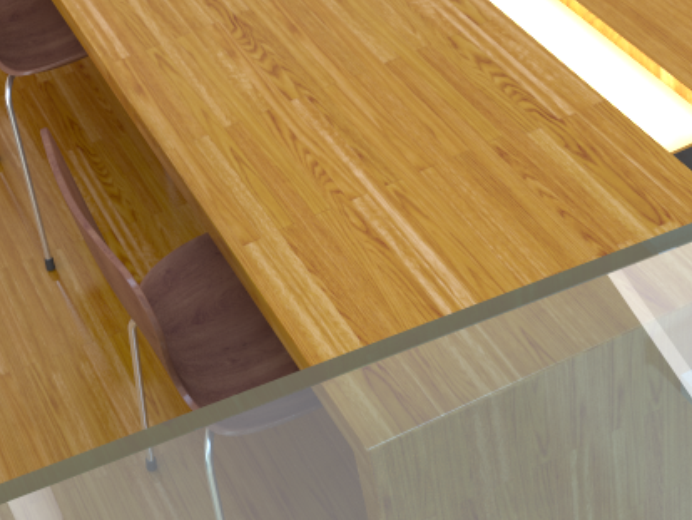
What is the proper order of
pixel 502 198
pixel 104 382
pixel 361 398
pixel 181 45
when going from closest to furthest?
pixel 361 398 → pixel 502 198 → pixel 181 45 → pixel 104 382

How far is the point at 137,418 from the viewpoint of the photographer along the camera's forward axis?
245 cm

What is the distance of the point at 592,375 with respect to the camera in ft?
4.95

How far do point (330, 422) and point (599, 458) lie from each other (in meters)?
0.34

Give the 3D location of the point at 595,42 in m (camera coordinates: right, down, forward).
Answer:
(0.34, -0.30, 2.04)

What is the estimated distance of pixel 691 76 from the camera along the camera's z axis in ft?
6.29

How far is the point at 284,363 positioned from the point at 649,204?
1.73 ft

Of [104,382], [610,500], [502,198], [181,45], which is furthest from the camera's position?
[104,382]

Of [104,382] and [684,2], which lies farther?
[104,382]

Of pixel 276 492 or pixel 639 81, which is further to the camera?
pixel 639 81

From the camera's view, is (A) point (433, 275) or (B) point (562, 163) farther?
(B) point (562, 163)

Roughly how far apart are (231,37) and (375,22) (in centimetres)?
21

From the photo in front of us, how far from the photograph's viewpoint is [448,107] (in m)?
1.95

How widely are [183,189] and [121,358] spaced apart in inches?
27.4

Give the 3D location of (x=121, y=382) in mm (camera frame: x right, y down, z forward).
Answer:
(-385, 209, 2519)

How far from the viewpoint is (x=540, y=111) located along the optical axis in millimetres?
1911

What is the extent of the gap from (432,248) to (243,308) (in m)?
0.41

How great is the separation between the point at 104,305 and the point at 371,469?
130cm

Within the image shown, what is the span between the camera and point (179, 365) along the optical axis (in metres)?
1.97

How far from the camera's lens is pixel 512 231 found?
1.74m

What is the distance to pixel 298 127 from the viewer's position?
196 centimetres

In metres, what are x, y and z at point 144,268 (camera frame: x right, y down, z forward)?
(-0.37, 0.02, 2.74)

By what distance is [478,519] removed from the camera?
158cm
